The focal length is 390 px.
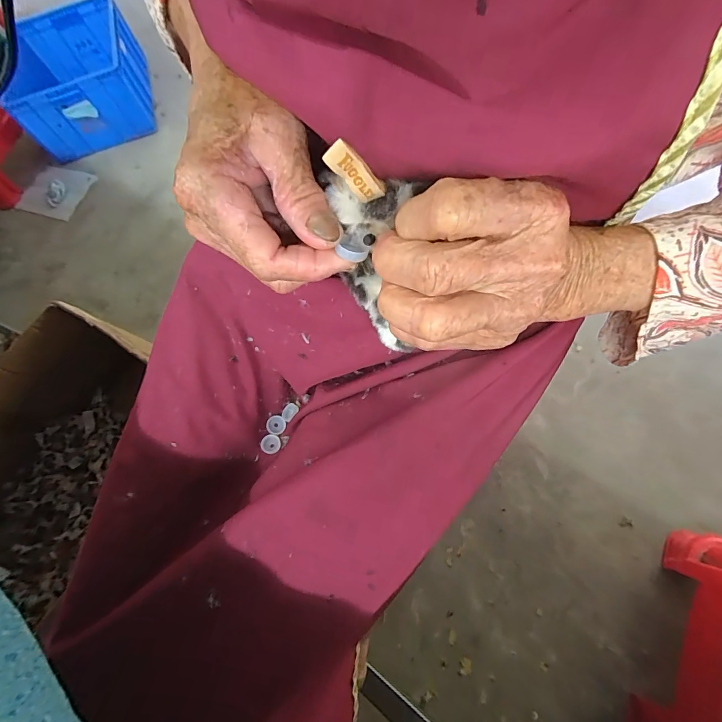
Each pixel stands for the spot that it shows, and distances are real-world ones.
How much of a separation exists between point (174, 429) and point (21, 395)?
2.304 ft

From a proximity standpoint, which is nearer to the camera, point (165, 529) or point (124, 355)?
point (165, 529)

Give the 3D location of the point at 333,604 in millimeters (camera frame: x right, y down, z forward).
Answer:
(-18, 157, 250)

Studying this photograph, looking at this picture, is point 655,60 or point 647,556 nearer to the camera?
point 655,60

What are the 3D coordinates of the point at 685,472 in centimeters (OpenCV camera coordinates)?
(66.4, 22.9, 79.0)

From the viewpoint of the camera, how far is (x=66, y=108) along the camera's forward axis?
1.289 meters

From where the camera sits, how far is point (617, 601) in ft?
2.385

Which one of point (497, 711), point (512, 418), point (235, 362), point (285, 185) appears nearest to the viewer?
point (285, 185)

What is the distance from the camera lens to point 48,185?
134.8 cm

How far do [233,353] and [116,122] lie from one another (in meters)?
1.512

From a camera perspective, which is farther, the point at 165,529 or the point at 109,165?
the point at 109,165

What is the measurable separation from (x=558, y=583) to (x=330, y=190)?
861 mm

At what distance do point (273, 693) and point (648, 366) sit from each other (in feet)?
3.212

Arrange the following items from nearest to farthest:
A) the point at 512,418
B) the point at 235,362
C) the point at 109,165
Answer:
1. the point at 512,418
2. the point at 235,362
3. the point at 109,165

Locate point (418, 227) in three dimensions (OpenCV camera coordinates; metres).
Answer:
(0.022, -0.052, 0.150)

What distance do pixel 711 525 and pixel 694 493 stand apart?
60 millimetres

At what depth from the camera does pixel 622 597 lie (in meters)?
0.729

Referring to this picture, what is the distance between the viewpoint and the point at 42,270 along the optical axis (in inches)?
48.49

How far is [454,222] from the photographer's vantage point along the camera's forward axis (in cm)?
13.8

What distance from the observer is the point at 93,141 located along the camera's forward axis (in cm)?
137.6

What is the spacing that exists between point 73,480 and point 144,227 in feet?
2.752

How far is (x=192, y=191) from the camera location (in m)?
0.165

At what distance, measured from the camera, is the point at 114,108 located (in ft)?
4.374
